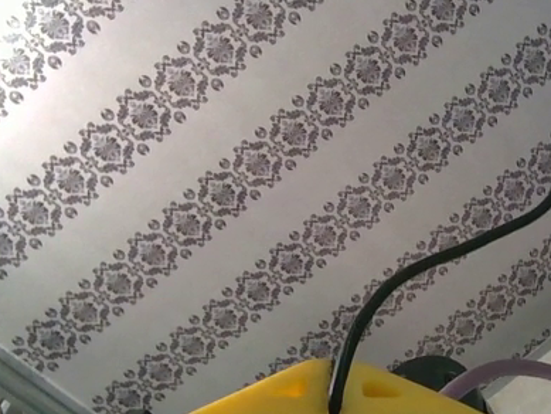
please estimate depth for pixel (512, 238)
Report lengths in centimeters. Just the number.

77.8

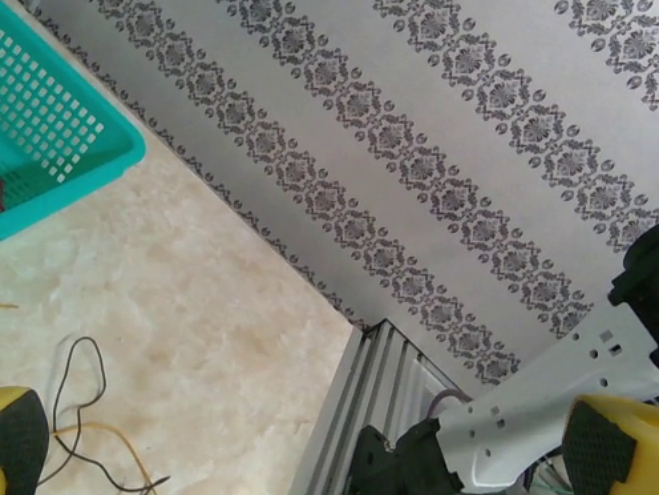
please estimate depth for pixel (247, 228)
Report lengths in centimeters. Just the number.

70.7

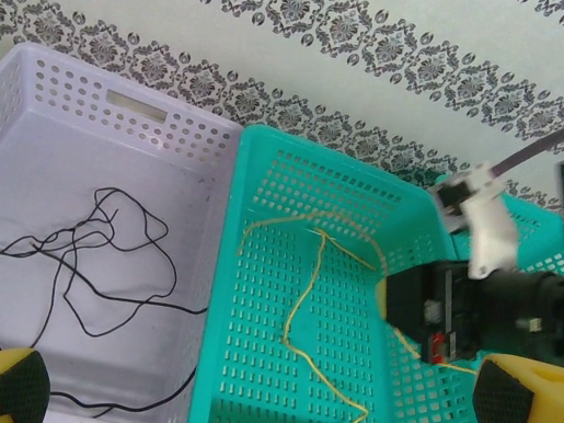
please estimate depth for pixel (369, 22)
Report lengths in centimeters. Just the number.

47.1

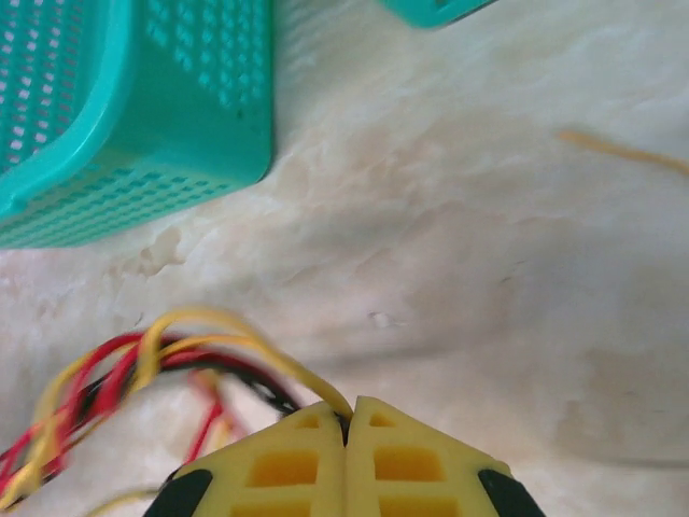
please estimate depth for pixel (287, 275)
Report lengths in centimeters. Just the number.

20.8

